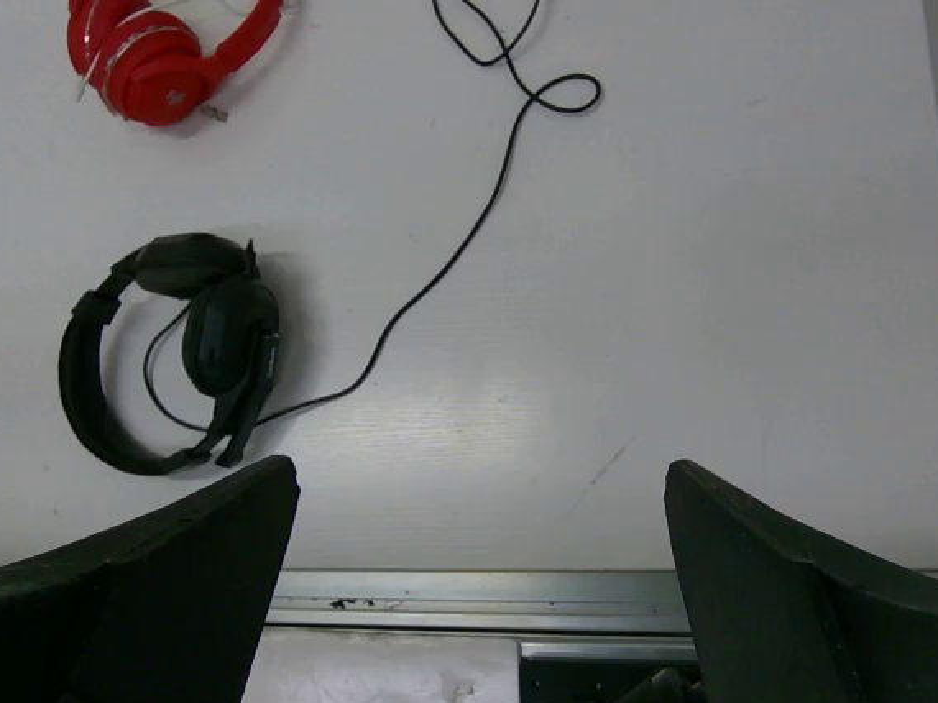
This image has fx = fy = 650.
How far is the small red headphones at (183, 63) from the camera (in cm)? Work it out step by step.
True size ≈ 13.5 cm
Edge pixels: (73, 63), (245, 63)
Size in the image = 245 - 73 = 172 px
Depth = focal length × true size / size in the image = 650 × 13.5 / 172 = 51.0 cm
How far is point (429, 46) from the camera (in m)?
0.52
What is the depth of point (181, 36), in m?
0.51
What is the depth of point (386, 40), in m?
0.53
